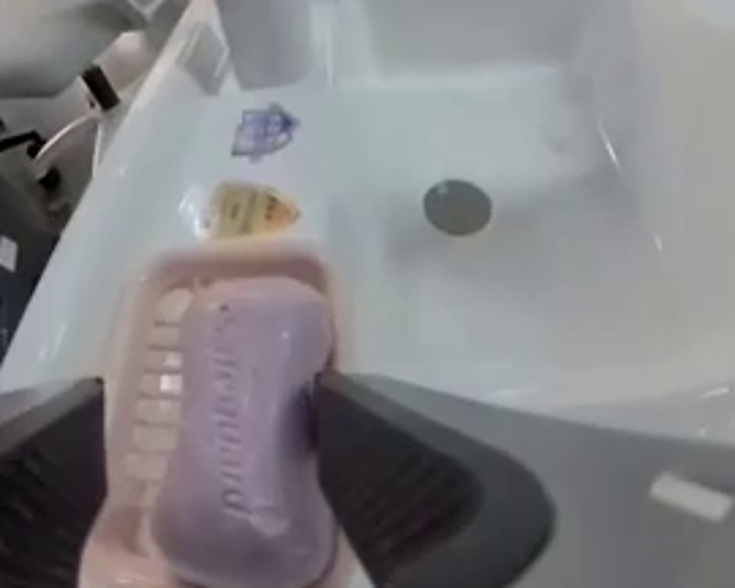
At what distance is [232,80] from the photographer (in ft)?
0.699

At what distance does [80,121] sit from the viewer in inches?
31.39

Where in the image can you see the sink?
(692, 281)

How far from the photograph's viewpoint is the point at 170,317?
5.83 inches

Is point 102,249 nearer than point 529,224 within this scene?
Yes

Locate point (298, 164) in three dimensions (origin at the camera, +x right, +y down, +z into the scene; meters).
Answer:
(-0.033, -0.064, 0.198)

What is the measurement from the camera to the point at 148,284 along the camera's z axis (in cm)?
15.0

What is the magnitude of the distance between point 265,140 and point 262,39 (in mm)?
58

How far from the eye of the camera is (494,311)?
1.082ft

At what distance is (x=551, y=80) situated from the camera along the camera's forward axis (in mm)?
398

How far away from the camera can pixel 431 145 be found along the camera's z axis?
380 millimetres

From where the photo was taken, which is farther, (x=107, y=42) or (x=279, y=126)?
(x=107, y=42)

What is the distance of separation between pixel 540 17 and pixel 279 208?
362 mm

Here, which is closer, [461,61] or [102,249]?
[102,249]

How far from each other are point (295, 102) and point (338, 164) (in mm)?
51

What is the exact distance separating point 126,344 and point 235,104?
0.149 m

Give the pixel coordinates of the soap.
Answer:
(246,428)

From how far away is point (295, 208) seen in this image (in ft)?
0.610

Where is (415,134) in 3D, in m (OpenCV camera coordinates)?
(0.051, -0.148, 0.384)

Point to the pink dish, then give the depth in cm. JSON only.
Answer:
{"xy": [145, 308], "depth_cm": 14.6}
